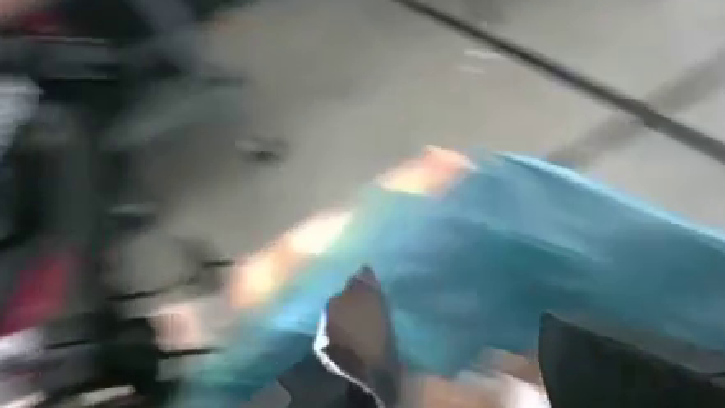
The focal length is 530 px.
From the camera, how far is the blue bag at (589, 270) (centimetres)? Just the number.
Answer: 22.0
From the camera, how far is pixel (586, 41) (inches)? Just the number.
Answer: 87.1
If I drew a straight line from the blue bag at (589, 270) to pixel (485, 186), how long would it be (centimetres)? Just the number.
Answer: 6.1
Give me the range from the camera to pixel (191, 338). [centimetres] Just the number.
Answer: 58.3
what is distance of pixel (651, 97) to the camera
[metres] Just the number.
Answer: 1.781
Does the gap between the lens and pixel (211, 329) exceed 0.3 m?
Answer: Yep
